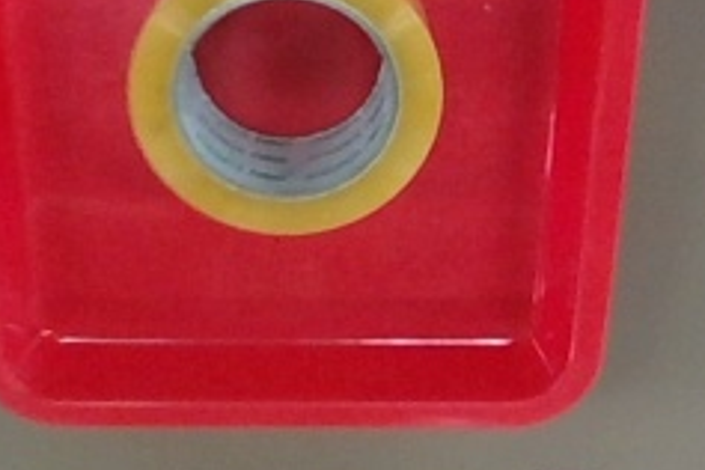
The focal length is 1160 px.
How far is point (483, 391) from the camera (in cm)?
48.9
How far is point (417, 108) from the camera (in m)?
0.414
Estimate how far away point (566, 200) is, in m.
0.465
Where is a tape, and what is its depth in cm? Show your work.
Pixel: (257, 182)
Edge pixels: (129, 74), (441, 74)
Apparent span = 441 - 129 = 312 px
Physical span ≈ 11.1 cm
Distance from the camera = focal length * physical span / apparent span = 1160 * 11.1 / 312 = 41.3 cm
